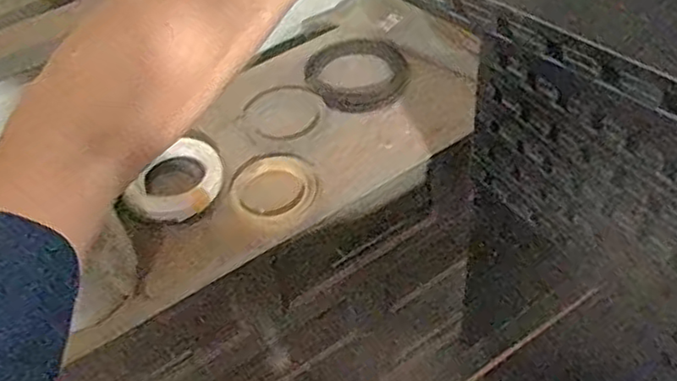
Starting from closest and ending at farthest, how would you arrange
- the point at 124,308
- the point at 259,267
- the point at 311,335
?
the point at 124,308
the point at 259,267
the point at 311,335

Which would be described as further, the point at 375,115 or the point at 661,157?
the point at 375,115

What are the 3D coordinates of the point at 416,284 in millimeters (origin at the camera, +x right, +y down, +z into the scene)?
(162, 196, 1337)

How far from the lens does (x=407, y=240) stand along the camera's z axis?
4.139 ft

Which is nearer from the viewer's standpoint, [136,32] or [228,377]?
[136,32]

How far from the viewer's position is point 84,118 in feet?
1.079

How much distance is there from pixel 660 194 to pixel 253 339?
770 millimetres

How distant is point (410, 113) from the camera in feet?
3.697

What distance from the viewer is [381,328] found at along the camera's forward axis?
1366 millimetres

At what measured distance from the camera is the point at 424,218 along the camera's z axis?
122.8cm

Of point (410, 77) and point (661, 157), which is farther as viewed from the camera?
point (410, 77)

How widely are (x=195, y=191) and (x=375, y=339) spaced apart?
57.2 centimetres

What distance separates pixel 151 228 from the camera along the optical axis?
3.152 feet

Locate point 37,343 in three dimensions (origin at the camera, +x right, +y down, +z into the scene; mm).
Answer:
(-147, 75, 315)

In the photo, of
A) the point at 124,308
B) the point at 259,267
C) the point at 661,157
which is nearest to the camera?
the point at 661,157

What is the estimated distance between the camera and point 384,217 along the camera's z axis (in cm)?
112.0

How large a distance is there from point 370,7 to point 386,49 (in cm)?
11.2

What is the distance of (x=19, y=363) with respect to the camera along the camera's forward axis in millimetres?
312

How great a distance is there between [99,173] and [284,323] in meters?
0.840

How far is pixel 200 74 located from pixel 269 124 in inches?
29.95

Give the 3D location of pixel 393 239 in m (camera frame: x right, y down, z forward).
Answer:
(0.101, 0.089, 1.177)

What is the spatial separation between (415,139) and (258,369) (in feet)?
1.752

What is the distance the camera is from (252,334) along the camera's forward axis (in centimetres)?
111.2
